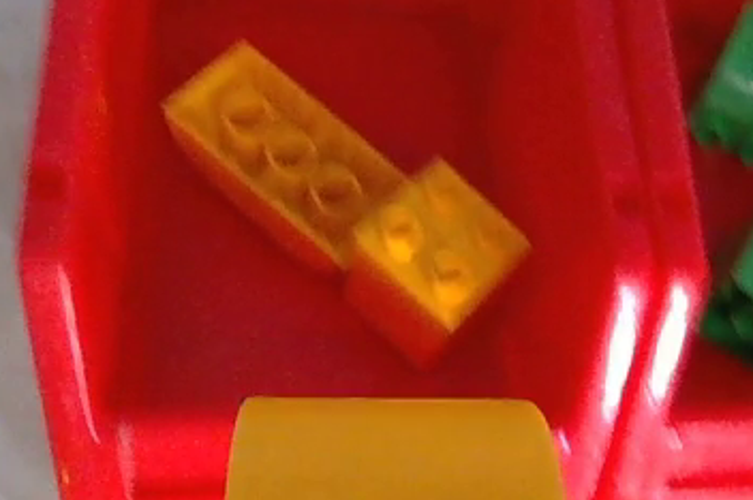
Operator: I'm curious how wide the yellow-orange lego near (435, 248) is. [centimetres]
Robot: 4.3
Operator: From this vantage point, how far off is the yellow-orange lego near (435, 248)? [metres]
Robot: 0.202
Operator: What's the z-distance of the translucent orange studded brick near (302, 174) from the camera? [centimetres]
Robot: 22.2
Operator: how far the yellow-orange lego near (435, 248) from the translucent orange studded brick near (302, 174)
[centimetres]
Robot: 4.5
